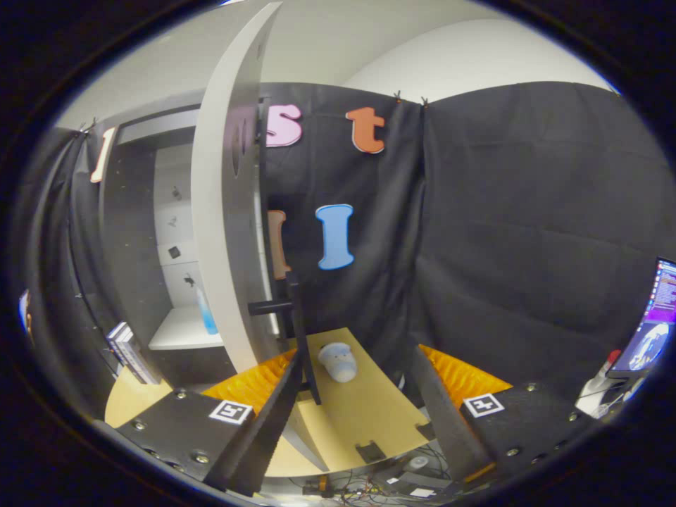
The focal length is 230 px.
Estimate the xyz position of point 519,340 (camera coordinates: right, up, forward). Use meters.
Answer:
(0.629, -0.345, 0.565)

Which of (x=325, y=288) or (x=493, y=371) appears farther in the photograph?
(x=325, y=288)

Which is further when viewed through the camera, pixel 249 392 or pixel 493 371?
pixel 493 371

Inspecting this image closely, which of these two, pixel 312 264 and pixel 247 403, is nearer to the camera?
pixel 247 403

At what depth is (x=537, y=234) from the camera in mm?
511

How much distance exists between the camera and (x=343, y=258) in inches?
41.03

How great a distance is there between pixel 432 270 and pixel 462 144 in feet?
2.116

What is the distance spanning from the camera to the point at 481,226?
72.0 centimetres

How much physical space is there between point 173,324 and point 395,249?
977 millimetres

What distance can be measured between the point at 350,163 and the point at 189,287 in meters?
0.838

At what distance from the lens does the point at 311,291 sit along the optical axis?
1.054m

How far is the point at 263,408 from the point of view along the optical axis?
7.4 centimetres

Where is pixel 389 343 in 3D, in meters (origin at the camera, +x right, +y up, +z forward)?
(0.294, -0.610, 1.237)

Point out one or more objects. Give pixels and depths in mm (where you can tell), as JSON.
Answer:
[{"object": "monitor", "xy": [657, 317]}, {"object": "wooden table", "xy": [365, 415], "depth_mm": 476}, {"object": "cabinet door", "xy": [228, 226]}, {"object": "blue bottle", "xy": [205, 313], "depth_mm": 477}]

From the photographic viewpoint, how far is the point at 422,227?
103.5cm

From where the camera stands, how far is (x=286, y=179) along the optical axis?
87.4 centimetres

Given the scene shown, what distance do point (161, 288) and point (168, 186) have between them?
0.370 metres

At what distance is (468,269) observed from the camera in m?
0.793
